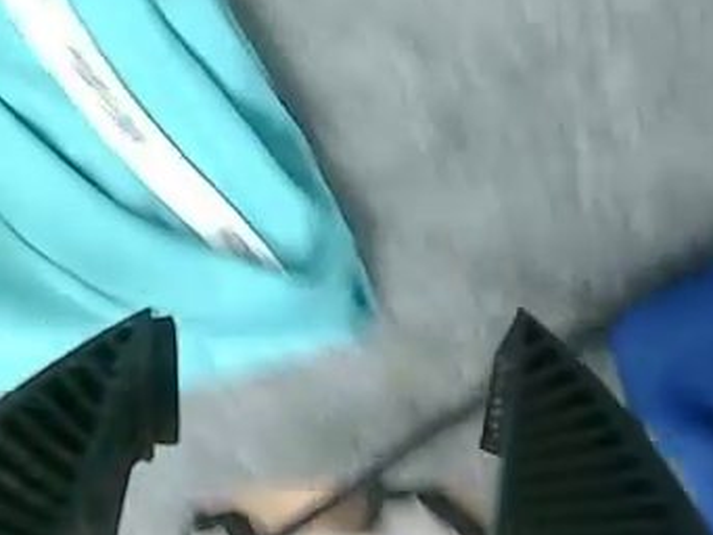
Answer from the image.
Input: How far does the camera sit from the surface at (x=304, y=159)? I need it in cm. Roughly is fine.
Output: 21 cm
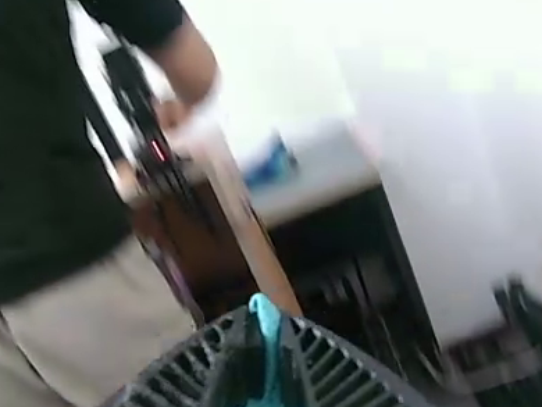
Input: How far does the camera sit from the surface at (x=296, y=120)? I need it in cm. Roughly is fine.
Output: 134 cm
